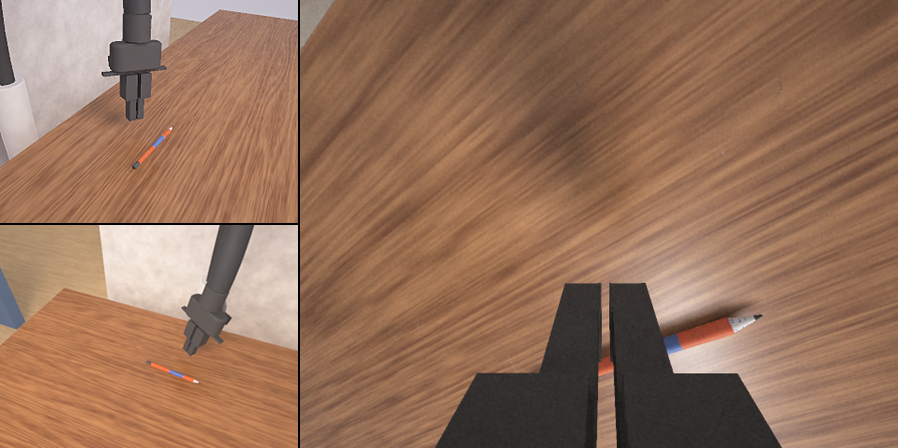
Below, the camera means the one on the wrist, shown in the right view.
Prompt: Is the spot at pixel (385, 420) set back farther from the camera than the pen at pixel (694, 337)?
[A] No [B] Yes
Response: [B] Yes

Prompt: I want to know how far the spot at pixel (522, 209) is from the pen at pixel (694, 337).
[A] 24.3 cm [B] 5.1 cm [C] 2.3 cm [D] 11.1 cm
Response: [D] 11.1 cm

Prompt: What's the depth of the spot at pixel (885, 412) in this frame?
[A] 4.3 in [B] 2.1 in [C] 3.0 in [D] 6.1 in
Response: [D] 6.1 in

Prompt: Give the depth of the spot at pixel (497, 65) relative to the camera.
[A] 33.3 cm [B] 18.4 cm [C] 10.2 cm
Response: [C] 10.2 cm

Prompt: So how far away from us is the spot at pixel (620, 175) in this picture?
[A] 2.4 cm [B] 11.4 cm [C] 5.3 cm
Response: [B] 11.4 cm

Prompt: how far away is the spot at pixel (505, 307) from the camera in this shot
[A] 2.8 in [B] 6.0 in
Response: [B] 6.0 in

